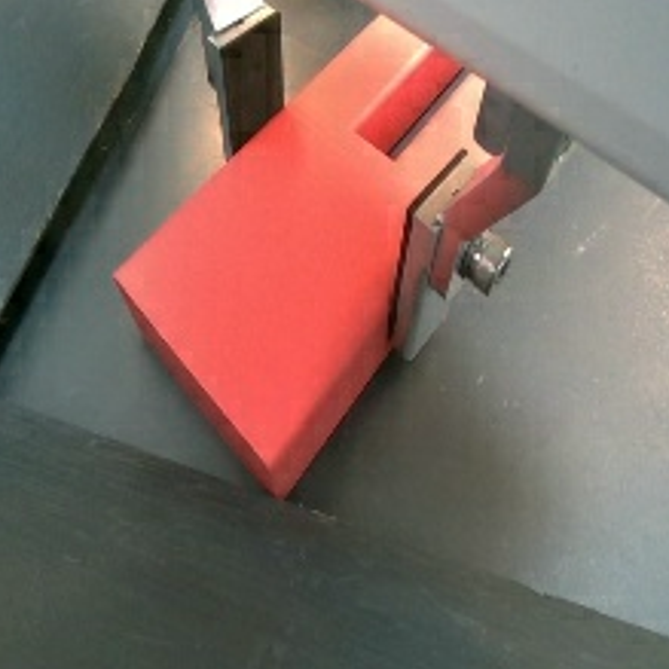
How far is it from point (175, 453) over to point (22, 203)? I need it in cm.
about 8 centimetres
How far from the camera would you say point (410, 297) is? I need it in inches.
about 5 inches
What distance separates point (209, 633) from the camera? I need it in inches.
about 3 inches
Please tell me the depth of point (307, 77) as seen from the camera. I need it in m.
about 0.19 metres
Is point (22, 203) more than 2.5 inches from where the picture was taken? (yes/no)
yes
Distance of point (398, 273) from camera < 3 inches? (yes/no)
no
